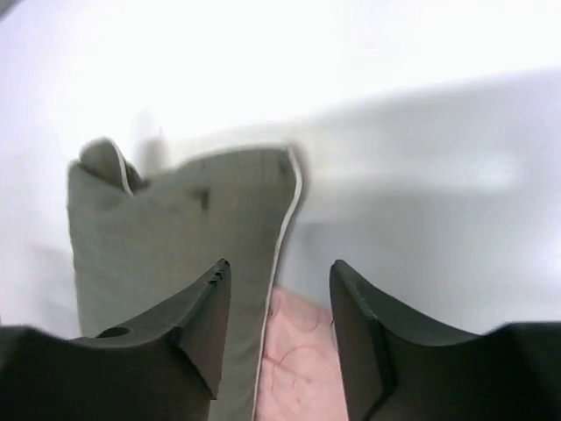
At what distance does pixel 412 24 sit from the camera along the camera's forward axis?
0.16 metres

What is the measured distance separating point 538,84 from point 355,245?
0.11 meters

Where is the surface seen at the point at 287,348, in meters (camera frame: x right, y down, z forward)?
(0.002, 0.089, 0.225)

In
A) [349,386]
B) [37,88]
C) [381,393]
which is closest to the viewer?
[381,393]

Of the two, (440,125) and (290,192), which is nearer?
(440,125)

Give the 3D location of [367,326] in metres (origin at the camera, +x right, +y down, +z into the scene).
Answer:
(0.020, 0.027, 0.081)

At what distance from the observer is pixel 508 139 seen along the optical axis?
0.14 meters

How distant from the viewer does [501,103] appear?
0.14m

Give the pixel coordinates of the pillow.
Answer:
[175,237]

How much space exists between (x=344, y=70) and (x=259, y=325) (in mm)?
161

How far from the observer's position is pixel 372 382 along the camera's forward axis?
7.9 centimetres

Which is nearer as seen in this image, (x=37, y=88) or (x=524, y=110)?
(x=524, y=110)

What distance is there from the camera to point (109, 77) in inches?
12.30

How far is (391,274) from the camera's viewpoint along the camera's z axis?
17.8 centimetres

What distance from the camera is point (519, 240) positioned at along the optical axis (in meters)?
0.14

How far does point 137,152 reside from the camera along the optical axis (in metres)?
0.30

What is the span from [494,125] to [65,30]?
0.41 metres

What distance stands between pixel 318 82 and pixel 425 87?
5.8cm
